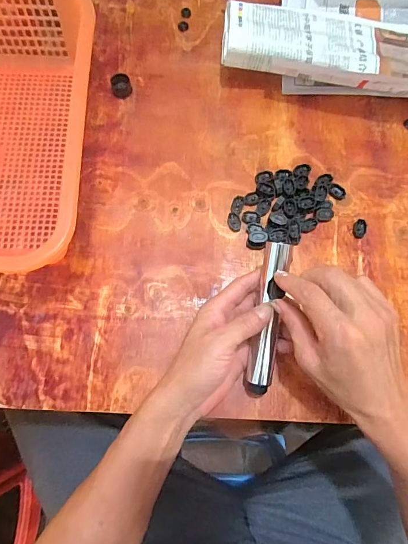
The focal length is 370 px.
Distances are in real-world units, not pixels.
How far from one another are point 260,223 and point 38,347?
0.282 m

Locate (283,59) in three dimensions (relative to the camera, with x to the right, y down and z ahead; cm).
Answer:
(9.5, -25.3, 43.6)

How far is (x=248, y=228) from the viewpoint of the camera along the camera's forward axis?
42.7 cm

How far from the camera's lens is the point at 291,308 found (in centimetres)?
32.7

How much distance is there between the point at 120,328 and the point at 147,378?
0.060 metres

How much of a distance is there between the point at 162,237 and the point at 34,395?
21.6cm

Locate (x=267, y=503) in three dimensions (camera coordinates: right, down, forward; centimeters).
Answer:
(8.3, 30.3, 48.0)

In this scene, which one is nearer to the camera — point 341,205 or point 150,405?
point 150,405

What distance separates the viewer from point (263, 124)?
0.470 meters

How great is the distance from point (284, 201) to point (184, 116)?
0.171m

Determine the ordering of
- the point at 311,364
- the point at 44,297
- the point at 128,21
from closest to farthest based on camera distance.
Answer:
1. the point at 311,364
2. the point at 44,297
3. the point at 128,21

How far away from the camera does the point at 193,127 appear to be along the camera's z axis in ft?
1.523

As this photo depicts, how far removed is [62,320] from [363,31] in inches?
19.95

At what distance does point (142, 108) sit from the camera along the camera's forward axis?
0.471m

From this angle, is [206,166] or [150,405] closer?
[150,405]

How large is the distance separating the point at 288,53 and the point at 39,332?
42.9 centimetres

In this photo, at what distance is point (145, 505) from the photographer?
0.330 metres

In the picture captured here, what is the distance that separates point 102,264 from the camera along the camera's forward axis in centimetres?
41.8

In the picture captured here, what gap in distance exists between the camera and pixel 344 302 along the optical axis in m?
0.290

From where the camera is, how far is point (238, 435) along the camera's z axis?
80.3 centimetres

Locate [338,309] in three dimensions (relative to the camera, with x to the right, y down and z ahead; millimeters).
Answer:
(104, 29, 283)

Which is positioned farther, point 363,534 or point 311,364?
point 363,534

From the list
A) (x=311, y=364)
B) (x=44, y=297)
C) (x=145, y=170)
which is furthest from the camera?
(x=145, y=170)
